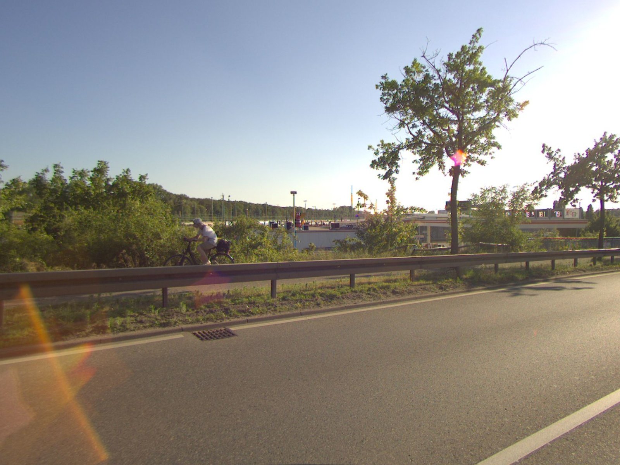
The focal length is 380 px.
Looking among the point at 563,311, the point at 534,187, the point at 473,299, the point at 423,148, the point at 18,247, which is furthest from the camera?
the point at 534,187

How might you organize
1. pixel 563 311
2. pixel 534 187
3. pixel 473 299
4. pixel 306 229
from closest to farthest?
pixel 563 311 → pixel 473 299 → pixel 534 187 → pixel 306 229

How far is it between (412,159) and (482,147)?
6.70ft

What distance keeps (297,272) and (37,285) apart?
12.8 feet

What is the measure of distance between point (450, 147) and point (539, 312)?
592cm

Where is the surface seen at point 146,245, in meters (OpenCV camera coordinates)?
(-4.09, 0.32, 9.58)

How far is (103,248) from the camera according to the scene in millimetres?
9211

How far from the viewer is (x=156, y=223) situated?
32.7 feet

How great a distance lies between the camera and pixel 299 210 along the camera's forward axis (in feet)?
133

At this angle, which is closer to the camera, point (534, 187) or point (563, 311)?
point (563, 311)

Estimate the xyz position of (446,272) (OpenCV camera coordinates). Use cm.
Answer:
(394, 111, 1092)

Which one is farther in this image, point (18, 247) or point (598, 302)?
point (18, 247)

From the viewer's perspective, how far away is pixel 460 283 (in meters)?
9.57

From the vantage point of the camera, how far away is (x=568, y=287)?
10027mm

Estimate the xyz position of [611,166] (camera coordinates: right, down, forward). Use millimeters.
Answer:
(14079, -2939, 17716)

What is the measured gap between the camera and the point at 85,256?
923cm

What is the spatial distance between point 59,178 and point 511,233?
20339mm

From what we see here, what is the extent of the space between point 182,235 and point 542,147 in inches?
680

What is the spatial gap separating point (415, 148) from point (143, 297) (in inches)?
339

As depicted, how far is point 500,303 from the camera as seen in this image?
7.75 meters

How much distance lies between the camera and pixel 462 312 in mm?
6767

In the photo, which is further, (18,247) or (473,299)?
(18,247)

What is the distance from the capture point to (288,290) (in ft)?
25.9
